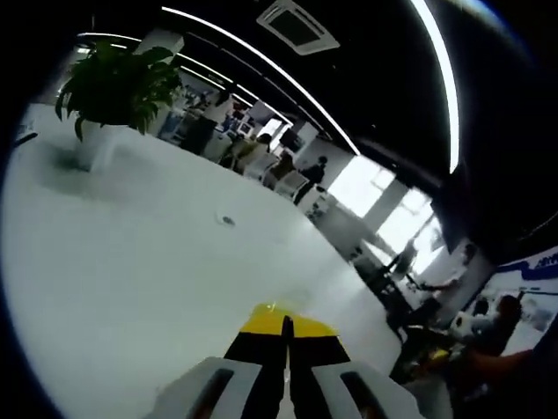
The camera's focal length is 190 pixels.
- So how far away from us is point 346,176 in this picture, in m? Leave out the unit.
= 5.303
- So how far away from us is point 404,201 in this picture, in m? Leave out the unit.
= 3.958
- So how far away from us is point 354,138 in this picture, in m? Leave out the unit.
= 4.386
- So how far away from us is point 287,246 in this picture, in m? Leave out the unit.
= 0.626
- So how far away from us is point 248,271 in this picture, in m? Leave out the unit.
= 0.388
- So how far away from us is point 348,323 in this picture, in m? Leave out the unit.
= 0.423
